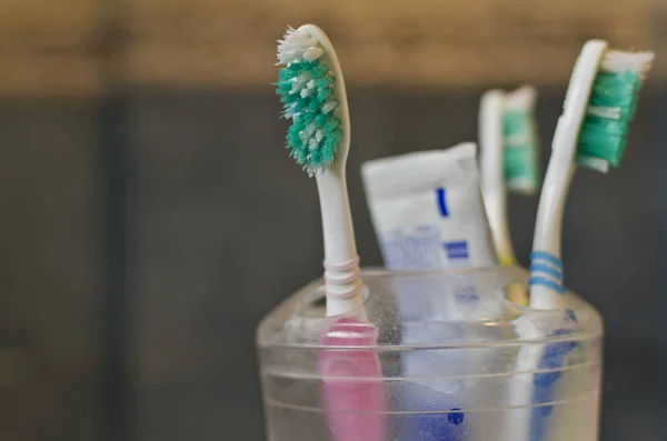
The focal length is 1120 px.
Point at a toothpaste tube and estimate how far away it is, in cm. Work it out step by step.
Pixel: (429, 210)
Endpoints: (382, 159), (480, 266)
Size in the image = sqrt((480 - 382)**2 + (266 - 159)**2) = 145 px
Actual size ~ 3.5 cm
Depth = focal length * actual size / size in the image = 1120 * 3.5 / 145 = 27.0 cm
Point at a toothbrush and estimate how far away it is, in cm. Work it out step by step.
Pixel: (508, 163)
Endpoints: (508, 92), (508, 297)
Size in the image = 297 - 92 = 205 px
Actual size ~ 5.7 cm
Depth = focal length * actual size / size in the image = 1120 * 5.7 / 205 = 31.1 cm
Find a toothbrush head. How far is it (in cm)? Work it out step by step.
Pixel: (311, 99)
Endpoints: (302, 26), (321, 171)
Size in the image = sqrt((321 - 302)**2 + (171 - 26)**2) = 146 px
Actual size ~ 3.1 cm
Depth = focal length * actual size / size in the image = 1120 * 3.1 / 146 = 23.8 cm
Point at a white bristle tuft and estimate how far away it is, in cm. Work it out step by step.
Pixel: (627, 61)
Endpoints: (600, 63), (651, 61)
Size in the image = sqrt((651 - 600)**2 + (63 - 61)**2) = 51 px
Actual size ~ 1.2 cm
Depth = focal length * actual size / size in the image = 1120 * 1.2 / 51 = 26.4 cm
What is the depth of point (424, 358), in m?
0.237
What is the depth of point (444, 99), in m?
0.418
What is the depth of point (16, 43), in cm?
41.1
